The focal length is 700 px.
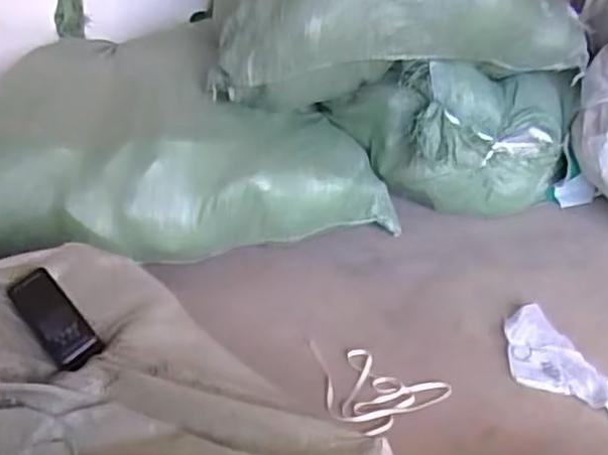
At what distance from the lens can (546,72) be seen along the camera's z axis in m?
1.456

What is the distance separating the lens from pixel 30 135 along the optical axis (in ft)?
4.265

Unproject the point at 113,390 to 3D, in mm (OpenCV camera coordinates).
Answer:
(-211, 180, 790)

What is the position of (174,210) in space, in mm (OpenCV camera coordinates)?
(-240, -32, 1308)

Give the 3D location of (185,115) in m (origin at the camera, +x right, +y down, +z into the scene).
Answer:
(-0.233, -0.221, 1.369)

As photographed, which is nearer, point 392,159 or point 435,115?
point 435,115

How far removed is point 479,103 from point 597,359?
1.870ft

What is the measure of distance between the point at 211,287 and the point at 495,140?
2.073 ft

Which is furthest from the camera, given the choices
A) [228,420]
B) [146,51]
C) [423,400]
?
[146,51]

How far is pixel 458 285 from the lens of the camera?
49.71 inches

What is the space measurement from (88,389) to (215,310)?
16.55 inches

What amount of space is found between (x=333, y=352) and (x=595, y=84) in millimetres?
848

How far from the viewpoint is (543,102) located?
1498 millimetres

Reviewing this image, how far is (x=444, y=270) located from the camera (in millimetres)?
1318

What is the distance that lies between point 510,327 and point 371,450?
534 millimetres

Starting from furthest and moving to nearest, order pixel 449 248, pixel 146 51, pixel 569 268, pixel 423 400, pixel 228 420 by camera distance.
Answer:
pixel 146 51, pixel 449 248, pixel 569 268, pixel 423 400, pixel 228 420

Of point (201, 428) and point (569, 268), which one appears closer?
point (201, 428)

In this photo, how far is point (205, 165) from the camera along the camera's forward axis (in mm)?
1312

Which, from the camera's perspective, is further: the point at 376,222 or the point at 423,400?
the point at 376,222

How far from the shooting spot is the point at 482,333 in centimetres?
111.8

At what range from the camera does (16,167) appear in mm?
1270

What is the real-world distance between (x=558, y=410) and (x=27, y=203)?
36.59 inches

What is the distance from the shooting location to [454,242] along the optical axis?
141.2 centimetres
